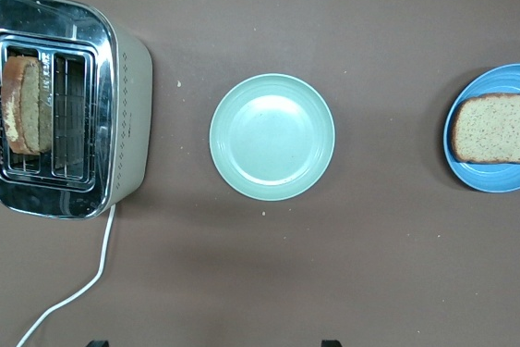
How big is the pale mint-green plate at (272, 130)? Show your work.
Real size ≈ 19.8 cm
Opposite edges: (272, 74), (272, 200)
Apparent size = 200 - 74 = 126 px
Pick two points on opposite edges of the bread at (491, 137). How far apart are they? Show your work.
Real size ≈ 10.8 cm
Opposite edges: (491, 93), (491, 163)
Apparent size = 163 - 93 = 70 px
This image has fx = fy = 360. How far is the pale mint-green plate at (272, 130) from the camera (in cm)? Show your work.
Depth = focal length × real size / apparent size = 360 × 19.8 / 126 = 56.6 cm
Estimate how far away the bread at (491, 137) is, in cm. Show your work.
Depth = focal length × real size / apparent size = 360 × 10.8 / 70 = 55.5 cm
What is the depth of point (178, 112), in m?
0.584
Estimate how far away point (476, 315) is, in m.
0.671
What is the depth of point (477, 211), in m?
0.620
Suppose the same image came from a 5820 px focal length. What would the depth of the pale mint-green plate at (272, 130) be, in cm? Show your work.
Depth = focal length × real size / apparent size = 5820 × 19.8 / 126 = 914.6 cm
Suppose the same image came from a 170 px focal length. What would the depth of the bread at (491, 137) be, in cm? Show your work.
Depth = focal length × real size / apparent size = 170 × 10.8 / 70 = 26.2 cm
